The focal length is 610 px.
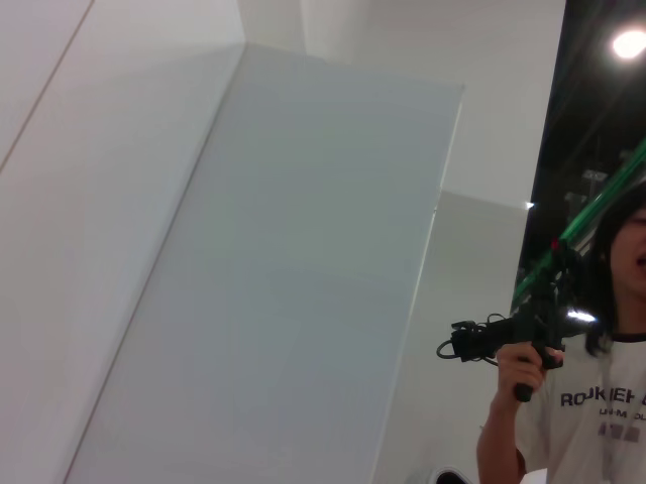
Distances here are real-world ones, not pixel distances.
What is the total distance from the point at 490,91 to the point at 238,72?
1481 mm

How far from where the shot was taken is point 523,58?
2319 millimetres

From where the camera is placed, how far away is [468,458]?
1.823 metres

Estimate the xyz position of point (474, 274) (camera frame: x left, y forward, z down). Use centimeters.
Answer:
(-51.9, 201.8, 9.8)

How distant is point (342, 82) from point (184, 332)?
0.483 meters

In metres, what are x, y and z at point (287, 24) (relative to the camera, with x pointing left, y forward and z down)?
(0.067, 1.426, -0.509)

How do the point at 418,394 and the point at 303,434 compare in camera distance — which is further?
the point at 418,394

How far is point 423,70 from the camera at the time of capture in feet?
7.559

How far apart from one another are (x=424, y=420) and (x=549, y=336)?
0.992 meters

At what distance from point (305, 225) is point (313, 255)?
0.050 m

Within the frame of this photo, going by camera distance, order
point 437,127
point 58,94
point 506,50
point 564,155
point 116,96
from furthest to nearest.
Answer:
point 564,155, point 506,50, point 437,127, point 116,96, point 58,94

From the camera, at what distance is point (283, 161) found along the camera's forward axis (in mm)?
971

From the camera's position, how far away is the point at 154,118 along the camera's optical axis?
80.3 cm

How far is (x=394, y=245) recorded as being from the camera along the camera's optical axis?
925 mm

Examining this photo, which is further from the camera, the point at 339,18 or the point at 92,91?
the point at 339,18

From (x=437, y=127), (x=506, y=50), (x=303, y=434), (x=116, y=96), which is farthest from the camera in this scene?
(x=506, y=50)

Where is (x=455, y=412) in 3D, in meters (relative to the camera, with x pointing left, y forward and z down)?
(-0.421, 1.867, 0.509)

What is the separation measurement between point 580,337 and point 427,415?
2.844 ft

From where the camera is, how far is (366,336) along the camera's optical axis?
87.8cm

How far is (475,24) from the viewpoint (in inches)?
93.70

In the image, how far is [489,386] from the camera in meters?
1.893

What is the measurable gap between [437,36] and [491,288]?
3.316ft

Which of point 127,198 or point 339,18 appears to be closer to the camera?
point 127,198
